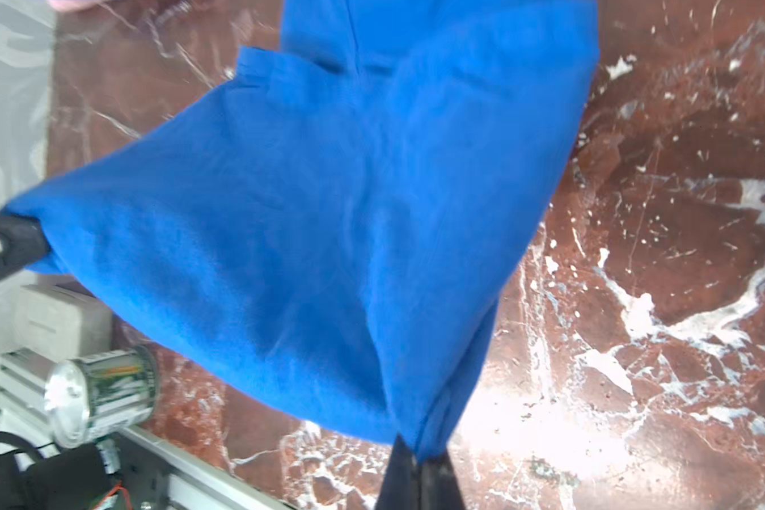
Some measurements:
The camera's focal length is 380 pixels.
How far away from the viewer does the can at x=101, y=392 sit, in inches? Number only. 13.8
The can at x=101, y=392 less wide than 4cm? no
